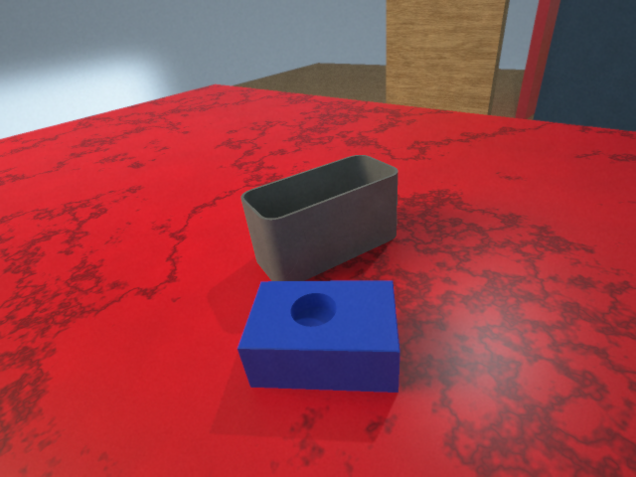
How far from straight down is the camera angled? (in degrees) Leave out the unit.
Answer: 56
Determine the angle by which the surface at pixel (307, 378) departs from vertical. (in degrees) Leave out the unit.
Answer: 0
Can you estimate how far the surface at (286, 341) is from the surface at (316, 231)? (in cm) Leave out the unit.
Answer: 8.4
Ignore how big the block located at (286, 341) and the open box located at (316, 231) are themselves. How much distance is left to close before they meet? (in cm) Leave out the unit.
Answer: 2.8
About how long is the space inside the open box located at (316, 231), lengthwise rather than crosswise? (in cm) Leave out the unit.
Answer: 10.1
